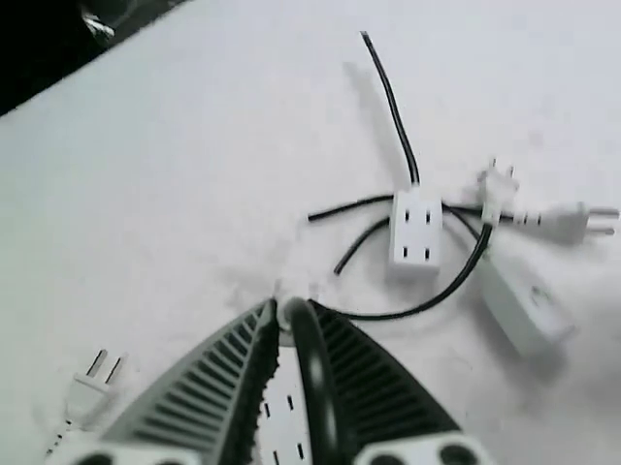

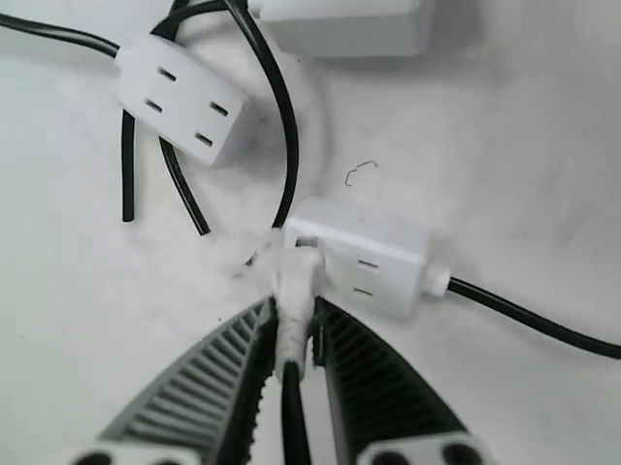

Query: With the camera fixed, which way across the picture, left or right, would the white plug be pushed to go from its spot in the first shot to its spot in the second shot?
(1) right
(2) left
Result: 2
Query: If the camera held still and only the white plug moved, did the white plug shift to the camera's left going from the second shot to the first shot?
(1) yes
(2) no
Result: 2
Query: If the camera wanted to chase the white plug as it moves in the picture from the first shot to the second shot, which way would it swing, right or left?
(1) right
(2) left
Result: 2
